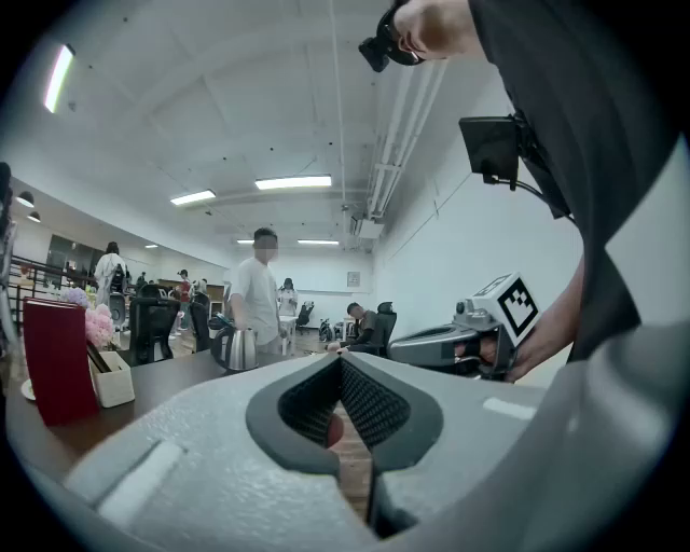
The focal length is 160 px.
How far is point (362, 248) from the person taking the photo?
6049 mm

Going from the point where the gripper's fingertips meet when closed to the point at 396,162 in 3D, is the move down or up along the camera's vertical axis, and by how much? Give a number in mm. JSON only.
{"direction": "up", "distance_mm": 1461}

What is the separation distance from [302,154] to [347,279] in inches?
165.89

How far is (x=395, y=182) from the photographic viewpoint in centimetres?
213.1

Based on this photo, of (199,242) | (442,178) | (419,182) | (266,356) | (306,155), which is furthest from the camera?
(199,242)

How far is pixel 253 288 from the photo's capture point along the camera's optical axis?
1.090 meters

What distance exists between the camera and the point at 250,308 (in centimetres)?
108.4

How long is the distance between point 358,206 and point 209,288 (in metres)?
5.635

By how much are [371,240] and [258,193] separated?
3920 mm

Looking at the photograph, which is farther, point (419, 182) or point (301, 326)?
point (301, 326)

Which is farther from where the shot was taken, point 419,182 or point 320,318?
point 320,318

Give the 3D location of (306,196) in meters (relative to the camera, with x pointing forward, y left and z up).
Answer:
(3.545, 0.787, 1.795)

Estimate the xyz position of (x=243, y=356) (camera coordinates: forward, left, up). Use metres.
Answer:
(0.643, 0.452, -0.386)

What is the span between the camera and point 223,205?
363.0 cm

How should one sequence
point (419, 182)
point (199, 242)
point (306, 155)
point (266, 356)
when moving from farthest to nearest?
point (199, 242) > point (306, 155) > point (419, 182) > point (266, 356)

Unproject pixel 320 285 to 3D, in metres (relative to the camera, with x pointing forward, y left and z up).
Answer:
(5.844, 0.718, -0.422)

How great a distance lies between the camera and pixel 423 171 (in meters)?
2.015

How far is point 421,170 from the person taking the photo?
208.1 centimetres

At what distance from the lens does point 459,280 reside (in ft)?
4.364

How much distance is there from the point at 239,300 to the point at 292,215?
415.3cm

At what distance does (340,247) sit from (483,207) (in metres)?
5.141

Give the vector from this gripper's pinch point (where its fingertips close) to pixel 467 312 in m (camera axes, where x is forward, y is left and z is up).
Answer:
(0.074, -0.163, 0.001)

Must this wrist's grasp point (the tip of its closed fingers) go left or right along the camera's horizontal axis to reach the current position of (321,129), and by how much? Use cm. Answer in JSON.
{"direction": "left", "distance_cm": 31.0}

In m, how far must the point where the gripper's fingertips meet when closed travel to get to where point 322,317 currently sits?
5.826

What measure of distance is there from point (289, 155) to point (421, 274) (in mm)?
3114

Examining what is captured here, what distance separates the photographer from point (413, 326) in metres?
2.293

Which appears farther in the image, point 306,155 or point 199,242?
point 199,242
